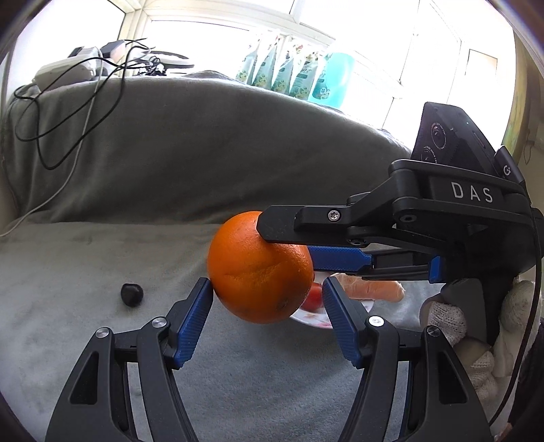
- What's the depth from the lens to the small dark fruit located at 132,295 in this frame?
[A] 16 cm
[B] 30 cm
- A
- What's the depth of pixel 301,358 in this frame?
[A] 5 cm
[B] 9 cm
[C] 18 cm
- C
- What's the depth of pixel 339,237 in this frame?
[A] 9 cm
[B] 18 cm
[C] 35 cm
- A
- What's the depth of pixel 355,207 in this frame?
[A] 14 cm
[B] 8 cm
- B
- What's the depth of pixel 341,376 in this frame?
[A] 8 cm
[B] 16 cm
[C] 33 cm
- B
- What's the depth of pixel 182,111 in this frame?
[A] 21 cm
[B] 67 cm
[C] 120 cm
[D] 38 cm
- A
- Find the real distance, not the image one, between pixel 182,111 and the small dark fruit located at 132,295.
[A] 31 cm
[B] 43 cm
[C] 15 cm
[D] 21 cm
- D
